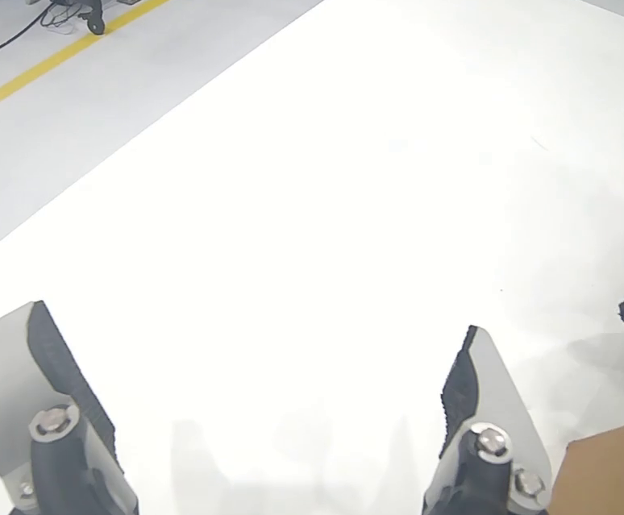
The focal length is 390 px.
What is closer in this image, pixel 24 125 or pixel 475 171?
pixel 475 171

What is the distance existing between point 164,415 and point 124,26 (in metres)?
2.180

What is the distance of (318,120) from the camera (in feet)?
1.184

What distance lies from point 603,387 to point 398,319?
5.04 inches

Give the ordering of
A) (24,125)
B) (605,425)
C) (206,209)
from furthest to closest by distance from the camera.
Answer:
(24,125)
(206,209)
(605,425)

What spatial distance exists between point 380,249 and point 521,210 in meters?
0.122

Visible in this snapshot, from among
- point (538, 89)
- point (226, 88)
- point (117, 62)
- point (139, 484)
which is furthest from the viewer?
point (117, 62)

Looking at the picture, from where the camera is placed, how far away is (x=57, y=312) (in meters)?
0.226

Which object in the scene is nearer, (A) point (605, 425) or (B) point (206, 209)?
(A) point (605, 425)

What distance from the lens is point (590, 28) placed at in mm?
515

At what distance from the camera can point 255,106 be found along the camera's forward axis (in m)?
0.365

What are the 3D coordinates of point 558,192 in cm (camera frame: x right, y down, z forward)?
(19.7, -5.2, 33.1)

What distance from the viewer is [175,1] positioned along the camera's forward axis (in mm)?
2004

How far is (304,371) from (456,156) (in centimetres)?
23.2

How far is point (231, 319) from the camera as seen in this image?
0.773 ft

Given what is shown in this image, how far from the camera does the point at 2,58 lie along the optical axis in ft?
5.601

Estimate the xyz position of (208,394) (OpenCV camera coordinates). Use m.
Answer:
(-0.058, 0.076, 0.206)

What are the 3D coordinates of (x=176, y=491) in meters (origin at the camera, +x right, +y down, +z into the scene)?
(-0.068, 0.117, 0.174)

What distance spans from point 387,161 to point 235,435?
0.802ft

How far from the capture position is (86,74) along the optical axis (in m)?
1.605

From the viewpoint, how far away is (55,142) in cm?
134.3

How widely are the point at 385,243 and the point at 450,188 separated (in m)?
0.082

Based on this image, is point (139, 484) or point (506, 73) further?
point (506, 73)
